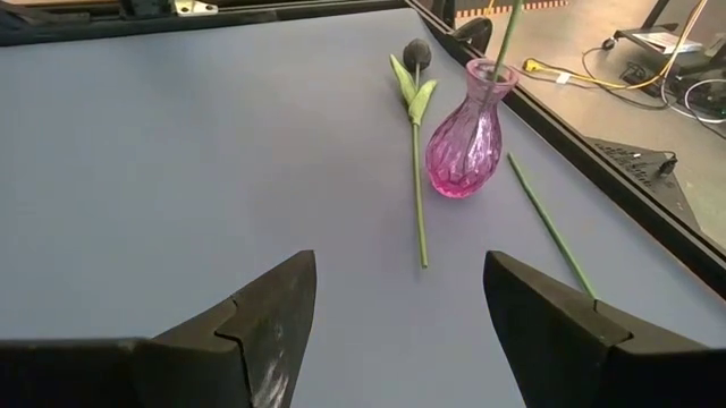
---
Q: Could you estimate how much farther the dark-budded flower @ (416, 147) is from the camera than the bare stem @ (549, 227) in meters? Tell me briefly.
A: The dark-budded flower @ (416, 147) sits 0.051 metres further back.
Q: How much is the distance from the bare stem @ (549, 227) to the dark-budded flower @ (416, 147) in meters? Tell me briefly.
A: Looks like 0.141 metres.
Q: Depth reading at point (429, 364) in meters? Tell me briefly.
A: Its depth is about 0.228 metres.
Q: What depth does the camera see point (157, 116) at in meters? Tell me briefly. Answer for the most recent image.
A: Its depth is about 0.359 metres.
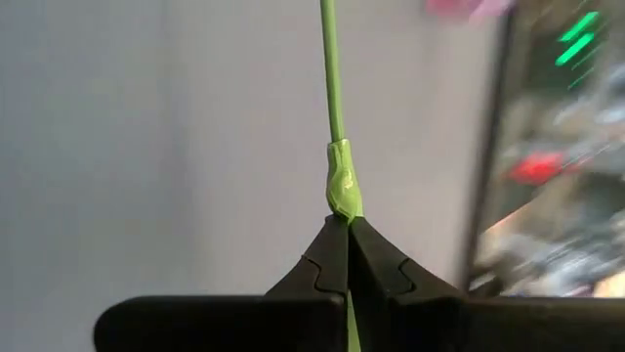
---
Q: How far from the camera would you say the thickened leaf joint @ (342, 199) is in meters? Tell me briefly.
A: About 0.101 metres.
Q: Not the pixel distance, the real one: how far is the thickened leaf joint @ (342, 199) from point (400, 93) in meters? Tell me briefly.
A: roughly 0.203 metres
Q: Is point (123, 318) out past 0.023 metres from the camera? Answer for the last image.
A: yep
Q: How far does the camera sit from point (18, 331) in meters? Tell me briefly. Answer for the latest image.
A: 0.145 metres or so.
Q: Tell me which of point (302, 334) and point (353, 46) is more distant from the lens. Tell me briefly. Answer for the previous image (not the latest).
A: I think point (353, 46).
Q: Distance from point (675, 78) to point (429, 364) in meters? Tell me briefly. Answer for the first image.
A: Looks like 2.935 metres.
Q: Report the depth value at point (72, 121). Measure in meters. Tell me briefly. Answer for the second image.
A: It's 0.140 metres away.
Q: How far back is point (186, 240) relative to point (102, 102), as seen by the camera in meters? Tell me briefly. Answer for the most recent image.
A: Around 0.041 metres, I think.
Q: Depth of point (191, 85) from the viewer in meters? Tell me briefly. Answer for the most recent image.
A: It's about 0.167 metres away.
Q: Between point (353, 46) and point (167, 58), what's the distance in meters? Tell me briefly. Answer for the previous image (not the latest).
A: About 0.231 metres apart.
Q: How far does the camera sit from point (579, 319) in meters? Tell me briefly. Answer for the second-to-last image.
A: It's about 0.065 metres away.
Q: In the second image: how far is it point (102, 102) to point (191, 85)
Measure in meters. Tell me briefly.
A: About 0.043 metres.
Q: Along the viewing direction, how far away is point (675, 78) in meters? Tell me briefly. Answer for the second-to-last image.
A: Close to 2.274 metres.
